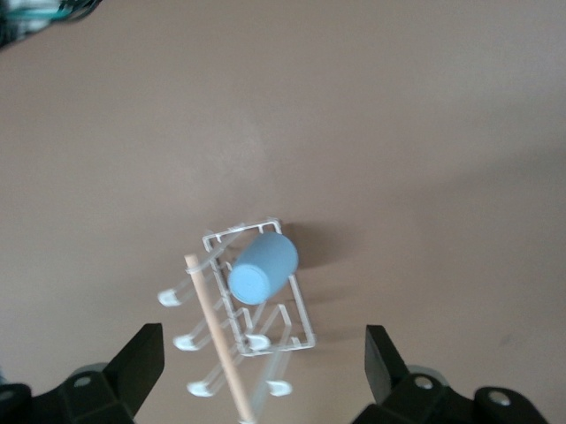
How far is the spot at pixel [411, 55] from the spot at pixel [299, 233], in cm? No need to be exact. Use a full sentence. A string stretched from the spot at pixel [411, 55] to the spot at pixel [299, 233] would measure 30 cm.
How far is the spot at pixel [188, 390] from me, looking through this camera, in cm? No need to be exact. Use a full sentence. Along the camera's viewing axis, the spot at pixel [188, 390] is 68 cm out.
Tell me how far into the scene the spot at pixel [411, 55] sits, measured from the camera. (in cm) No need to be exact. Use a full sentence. The estimated depth of the spot at pixel [411, 55] from the camera is 46 cm.
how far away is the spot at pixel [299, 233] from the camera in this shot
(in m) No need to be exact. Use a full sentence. The z-distance from the camera to the spot at pixel [299, 233] is 0.56 m.
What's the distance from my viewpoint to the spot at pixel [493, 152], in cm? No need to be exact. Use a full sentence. From the lens, the spot at pixel [493, 152] is about 47 cm away.
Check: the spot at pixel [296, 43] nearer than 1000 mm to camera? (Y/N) Y
